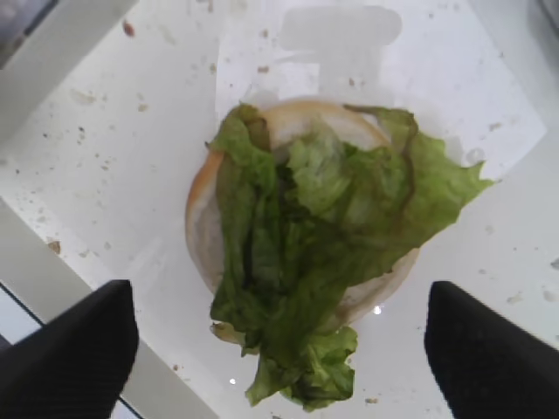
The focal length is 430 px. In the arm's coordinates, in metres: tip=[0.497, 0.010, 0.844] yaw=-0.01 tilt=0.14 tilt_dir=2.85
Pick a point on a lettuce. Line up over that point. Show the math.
Lettuce: at (322, 253)
Where the gripper would land: (291, 270)
Offset right in the picture ≈ 0.010 m
Offset up in the picture ≈ 0.006 m
Picture right, in the arm's axes = (cos(yaw), sin(yaw)) = (cos(-0.01), sin(-0.01)) = (1.000, -0.010)
Picture up, in the arm's axes = (-sin(yaw), cos(yaw)) = (0.010, 1.000)
Move = offset right × picture right + offset up × picture up = 0.010 × (1.000, -0.010) + 0.006 × (0.010, 1.000) = (0.010, 0.006) m
New position = tip + move = (0.497, 0.010) + (0.010, 0.006) = (0.507, 0.016) m
Distance to move = √(0.010² + 0.006²) = 0.012 m
Lined up before the move (within 0.02 m)? 0.012 < 0.02, so yes
